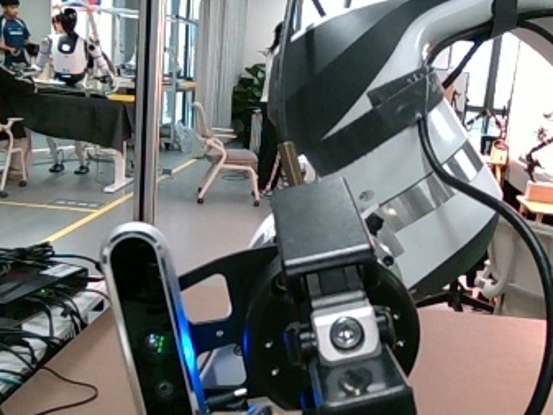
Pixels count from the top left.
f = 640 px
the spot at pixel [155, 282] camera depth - 9.9 inches
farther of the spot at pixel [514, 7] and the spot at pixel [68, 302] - The spot at pixel [68, 302]
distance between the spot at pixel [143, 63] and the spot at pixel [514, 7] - 42.5 inches
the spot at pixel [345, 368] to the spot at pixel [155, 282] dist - 4.4 inches
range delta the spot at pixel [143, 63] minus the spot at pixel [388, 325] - 47.6 inches
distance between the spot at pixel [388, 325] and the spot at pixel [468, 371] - 42.1 inches
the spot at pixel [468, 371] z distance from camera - 45.4 inches
